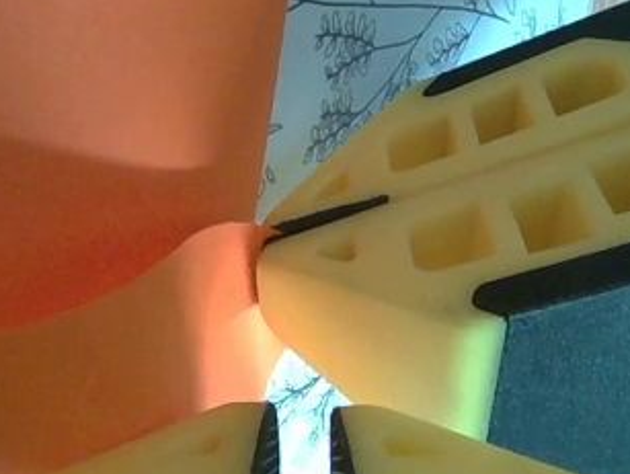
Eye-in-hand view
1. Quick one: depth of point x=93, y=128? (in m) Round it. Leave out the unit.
0.10
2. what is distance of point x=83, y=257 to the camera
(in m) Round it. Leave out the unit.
0.10
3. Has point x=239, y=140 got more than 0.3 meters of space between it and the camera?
No
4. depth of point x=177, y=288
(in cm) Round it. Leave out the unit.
11
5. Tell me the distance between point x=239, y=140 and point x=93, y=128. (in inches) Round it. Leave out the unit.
1
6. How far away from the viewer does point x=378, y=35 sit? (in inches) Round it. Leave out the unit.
6
